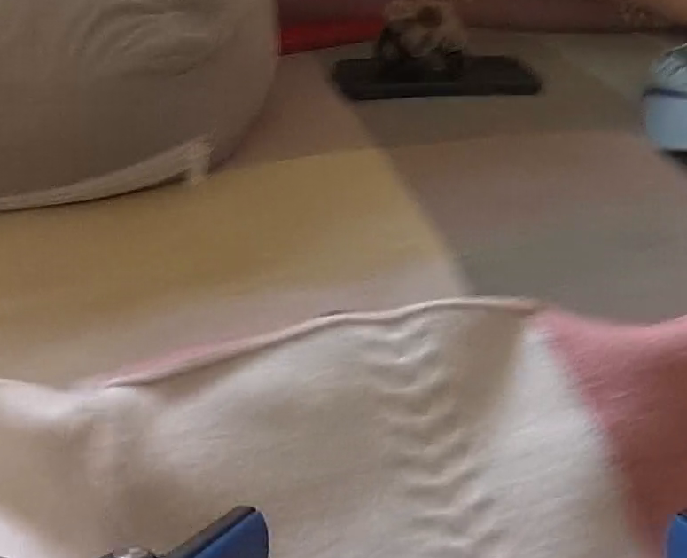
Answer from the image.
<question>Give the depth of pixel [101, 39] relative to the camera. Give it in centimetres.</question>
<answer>36.0</answer>
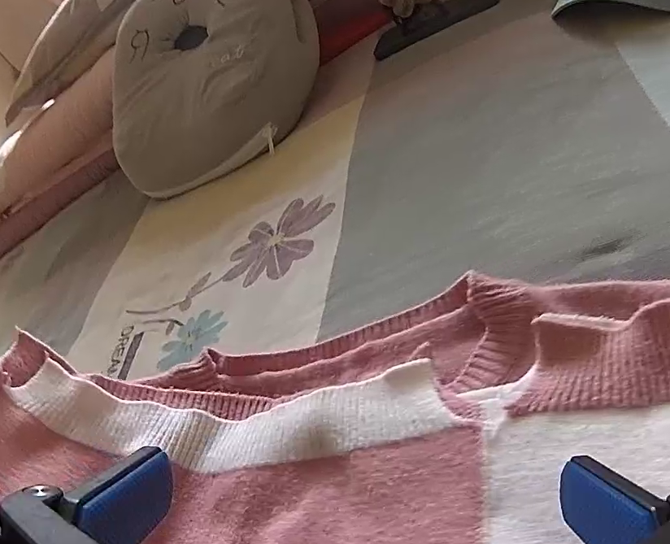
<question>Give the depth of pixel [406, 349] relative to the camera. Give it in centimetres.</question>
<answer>31.4</answer>
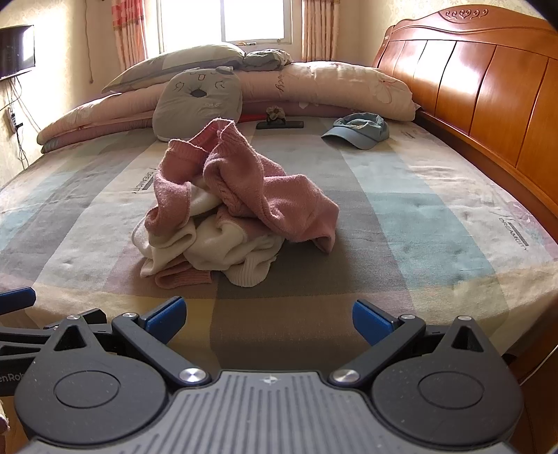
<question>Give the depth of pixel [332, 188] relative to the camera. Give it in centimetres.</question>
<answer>49.3</answer>
